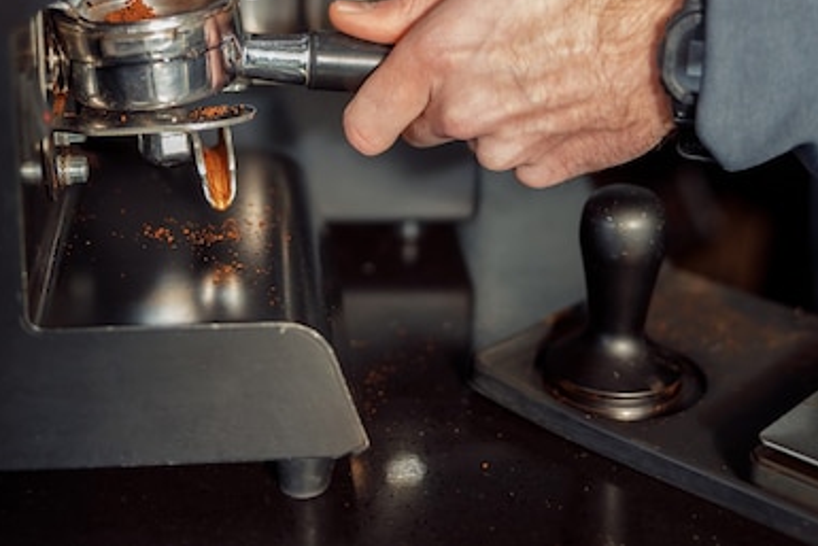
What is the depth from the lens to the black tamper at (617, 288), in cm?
74.0
